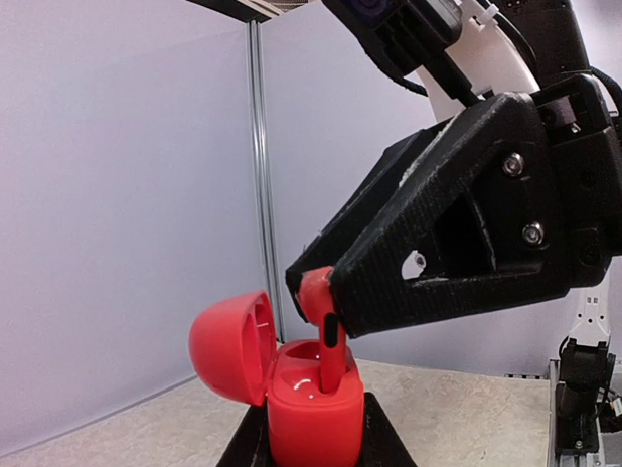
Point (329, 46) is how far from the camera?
32.5in from the camera.
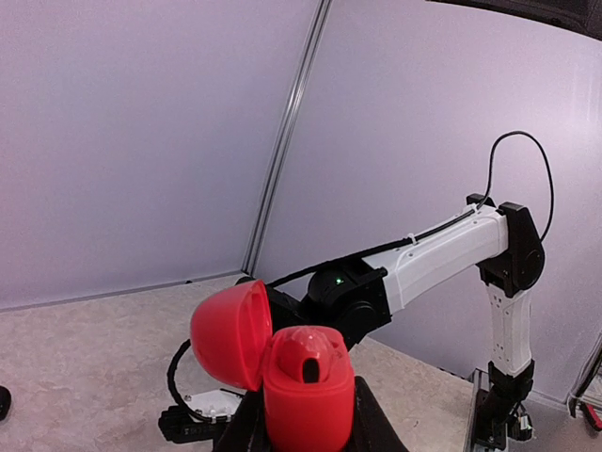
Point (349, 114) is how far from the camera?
34.9in from the camera.
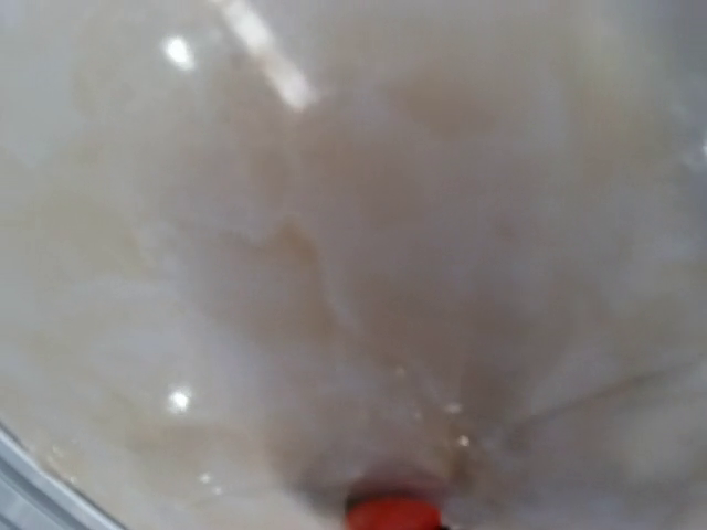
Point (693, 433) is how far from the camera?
3.1in from the camera.
